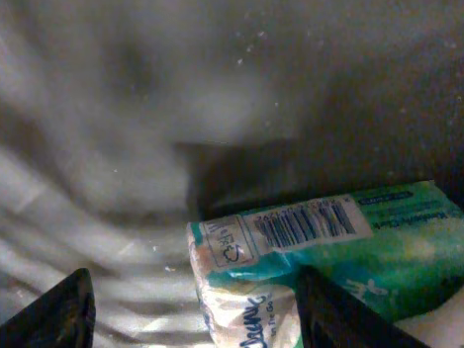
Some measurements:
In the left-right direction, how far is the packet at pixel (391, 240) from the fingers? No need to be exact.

50 millimeters right

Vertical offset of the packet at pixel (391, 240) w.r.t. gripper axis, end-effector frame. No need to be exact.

20 millimeters up

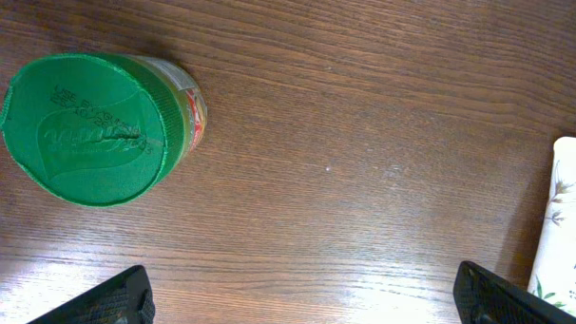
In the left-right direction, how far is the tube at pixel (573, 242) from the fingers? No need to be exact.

207 millimeters right

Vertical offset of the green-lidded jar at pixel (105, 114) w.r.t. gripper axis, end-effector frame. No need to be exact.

38 millimeters up

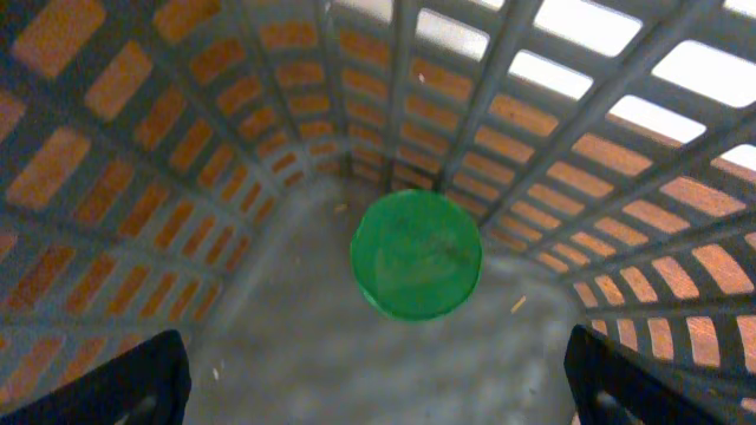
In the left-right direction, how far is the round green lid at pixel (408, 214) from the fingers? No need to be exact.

16 millimeters right

